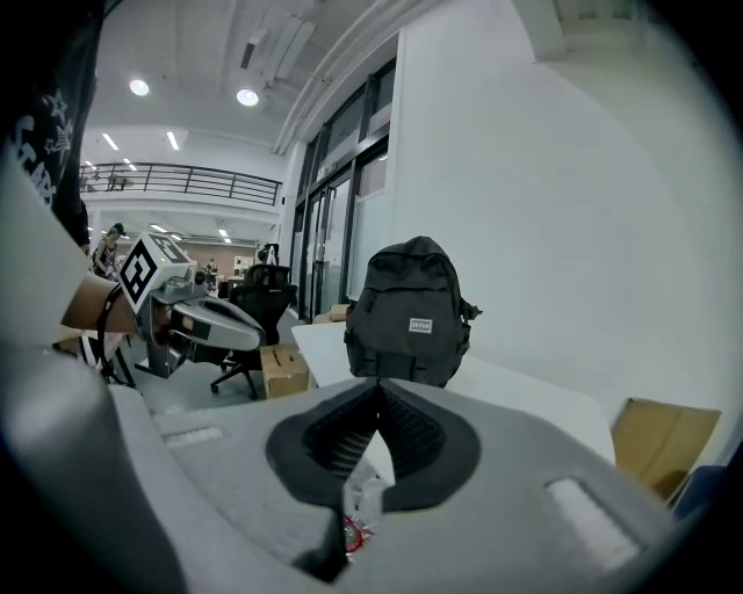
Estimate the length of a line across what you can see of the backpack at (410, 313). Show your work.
True size ~ 29.1 cm
Opposite edges: (361, 296), (469, 334)
Size in the image = sqrt((469 - 361)**2 + (334 - 296)**2) = 114 px
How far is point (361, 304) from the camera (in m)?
0.438
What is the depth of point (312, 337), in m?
0.778
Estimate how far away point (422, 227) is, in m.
1.003
